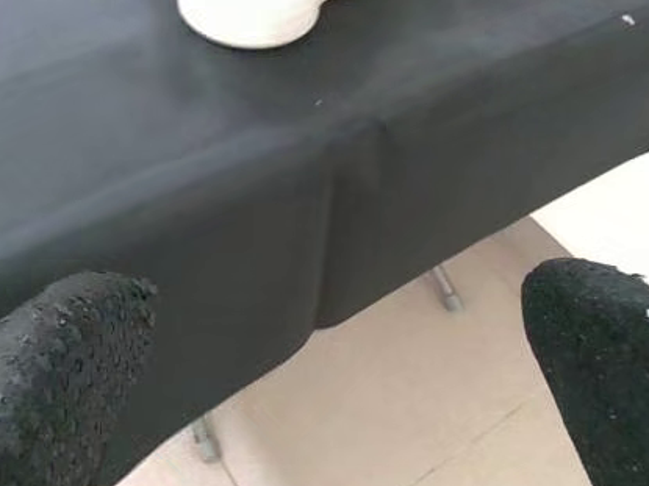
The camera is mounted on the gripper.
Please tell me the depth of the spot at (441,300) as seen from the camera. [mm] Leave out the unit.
1214

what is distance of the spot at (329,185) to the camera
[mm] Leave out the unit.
251

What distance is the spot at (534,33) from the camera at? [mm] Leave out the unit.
307

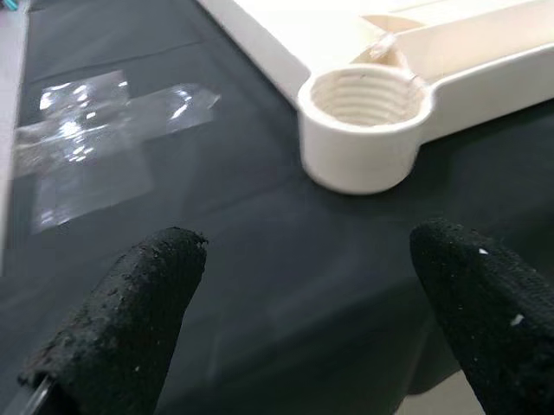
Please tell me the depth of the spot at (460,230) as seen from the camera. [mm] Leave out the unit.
85

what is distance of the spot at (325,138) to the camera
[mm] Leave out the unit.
154

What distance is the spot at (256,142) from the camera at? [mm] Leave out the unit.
215

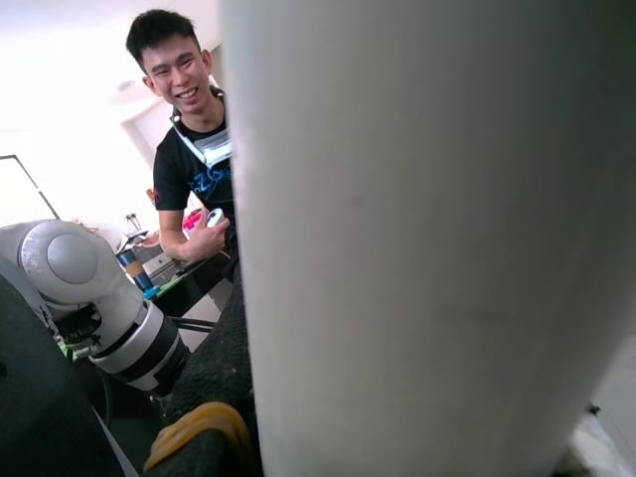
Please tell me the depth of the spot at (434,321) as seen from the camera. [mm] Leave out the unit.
58

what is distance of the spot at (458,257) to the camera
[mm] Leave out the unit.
55

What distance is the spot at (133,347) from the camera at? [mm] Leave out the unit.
328

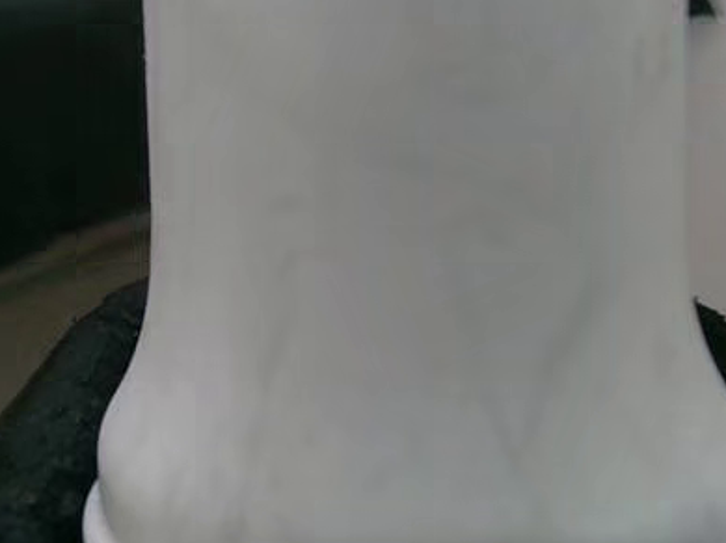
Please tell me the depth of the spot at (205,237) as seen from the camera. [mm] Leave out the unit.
60

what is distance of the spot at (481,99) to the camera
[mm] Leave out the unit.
57

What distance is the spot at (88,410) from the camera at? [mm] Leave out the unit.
65

